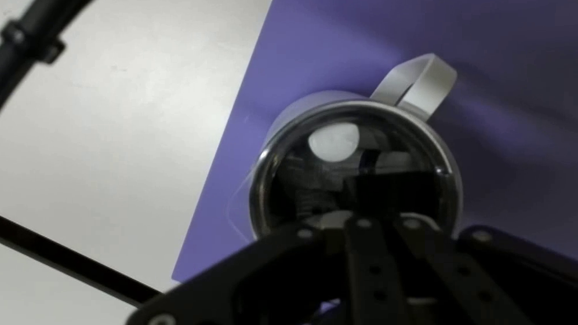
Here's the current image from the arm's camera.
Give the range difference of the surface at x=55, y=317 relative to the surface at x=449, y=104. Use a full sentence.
The extra depth of the surface at x=55, y=317 over the surface at x=449, y=104 is 0.054 m.
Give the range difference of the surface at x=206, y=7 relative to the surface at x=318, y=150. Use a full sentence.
The extra depth of the surface at x=206, y=7 over the surface at x=318, y=150 is 0.067 m.
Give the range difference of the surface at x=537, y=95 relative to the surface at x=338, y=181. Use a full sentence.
The extra depth of the surface at x=537, y=95 over the surface at x=338, y=181 is 0.060 m.
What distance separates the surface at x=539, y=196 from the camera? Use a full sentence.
The range from the camera to the surface at x=539, y=196 is 0.265 m.
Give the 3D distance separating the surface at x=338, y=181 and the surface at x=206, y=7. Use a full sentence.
A string stretched from the surface at x=338, y=181 to the surface at x=206, y=7 would measure 0.139 m.
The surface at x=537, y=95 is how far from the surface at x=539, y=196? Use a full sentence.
A straight line from the surface at x=539, y=196 to the surface at x=537, y=95 would be 0.063 m long.
